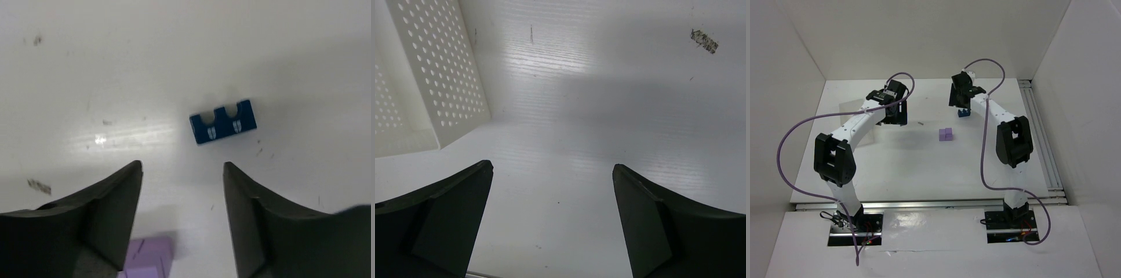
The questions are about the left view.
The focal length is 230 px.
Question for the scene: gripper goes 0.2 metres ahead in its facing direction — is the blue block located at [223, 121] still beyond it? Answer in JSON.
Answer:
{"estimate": false}
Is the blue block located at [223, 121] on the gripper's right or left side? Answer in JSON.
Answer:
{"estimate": "right"}
